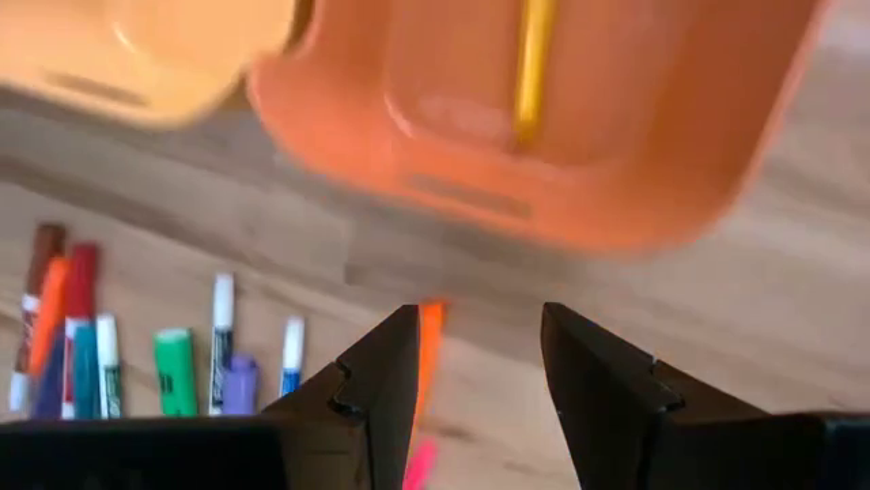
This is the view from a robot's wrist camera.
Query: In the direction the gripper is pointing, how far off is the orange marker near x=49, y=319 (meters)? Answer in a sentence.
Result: The approach-axis offset between the TCP and the orange marker near x=49, y=319 is 0.134 m.
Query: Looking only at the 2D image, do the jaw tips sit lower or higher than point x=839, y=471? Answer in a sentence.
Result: The jaw tips are higher in the 2D image.
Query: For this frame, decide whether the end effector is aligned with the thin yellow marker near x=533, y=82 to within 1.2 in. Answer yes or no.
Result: No
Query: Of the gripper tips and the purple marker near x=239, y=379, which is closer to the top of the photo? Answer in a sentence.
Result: The gripper tips are nearer the top of the photo than the purple marker near x=239, y=379.
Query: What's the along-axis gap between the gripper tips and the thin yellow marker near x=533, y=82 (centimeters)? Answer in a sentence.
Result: The remaining forward travel before the fingers are even with the thin yellow marker near x=533, y=82 is 9.8 cm.
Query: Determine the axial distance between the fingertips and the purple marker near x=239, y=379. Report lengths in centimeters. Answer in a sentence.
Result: To be level with the purple marker near x=239, y=379, the gripper must still advance 10.5 cm.
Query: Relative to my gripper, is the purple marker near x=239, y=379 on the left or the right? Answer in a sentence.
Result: To grasp the purple marker near x=239, y=379, the jaws have to slide left.
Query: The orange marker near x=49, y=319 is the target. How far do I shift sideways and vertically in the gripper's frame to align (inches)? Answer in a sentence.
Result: In the gripper frame, pointing the fingers straight at the orange marker near x=49, y=319 calls for a shift of 9.6 in left and 3.0 in down.
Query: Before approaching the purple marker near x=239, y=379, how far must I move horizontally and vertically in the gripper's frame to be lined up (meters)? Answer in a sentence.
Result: The sideways and vertical offset from the gripper's axis to the purple marker near x=239, y=379 is 0.120 m left and 0.097 m down.
